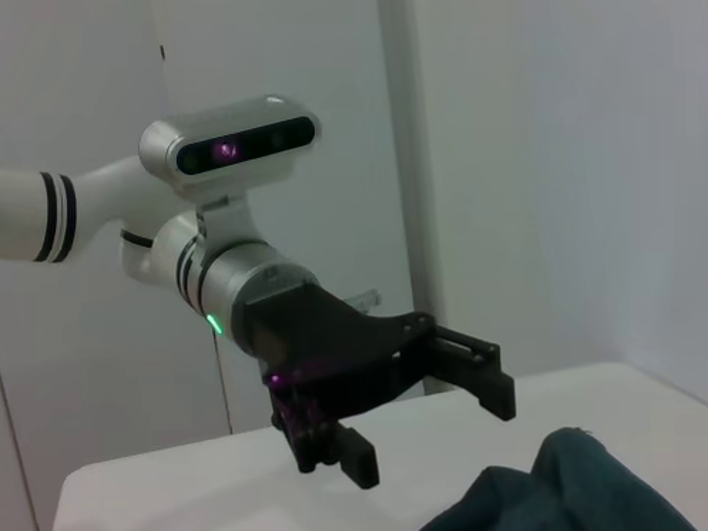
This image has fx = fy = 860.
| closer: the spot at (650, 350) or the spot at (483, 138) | The spot at (650, 350). |
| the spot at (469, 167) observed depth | 1.252 meters. |
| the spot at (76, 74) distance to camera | 1.350 meters. |
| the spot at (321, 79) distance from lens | 1.381 meters. |
